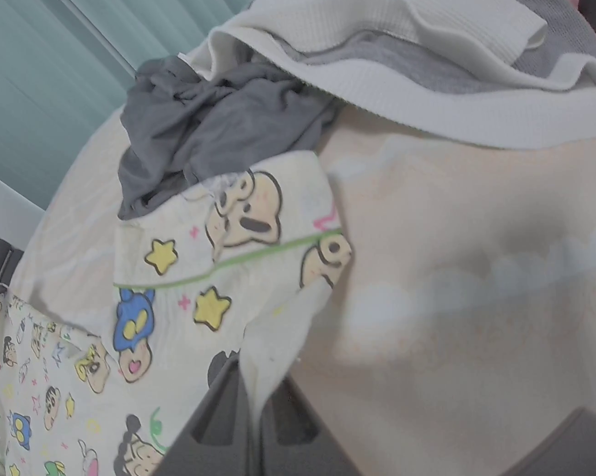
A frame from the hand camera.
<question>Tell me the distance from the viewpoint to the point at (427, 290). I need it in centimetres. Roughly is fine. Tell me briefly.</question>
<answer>Roughly 9 cm.</answer>
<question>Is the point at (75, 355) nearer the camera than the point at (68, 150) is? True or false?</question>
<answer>True.</answer>
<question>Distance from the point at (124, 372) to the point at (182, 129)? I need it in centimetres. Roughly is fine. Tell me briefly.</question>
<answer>Roughly 17 cm.</answer>
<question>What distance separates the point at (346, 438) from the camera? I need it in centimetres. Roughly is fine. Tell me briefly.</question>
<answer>Roughly 7 cm.</answer>
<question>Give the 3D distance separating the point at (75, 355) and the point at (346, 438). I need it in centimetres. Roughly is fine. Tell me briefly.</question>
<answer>My estimate is 19 cm.</answer>
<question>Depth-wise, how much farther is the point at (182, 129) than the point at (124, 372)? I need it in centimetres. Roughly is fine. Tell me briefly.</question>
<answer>Estimated 5 cm.</answer>
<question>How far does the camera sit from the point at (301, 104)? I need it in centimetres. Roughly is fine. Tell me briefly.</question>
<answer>13 cm from the camera.</answer>
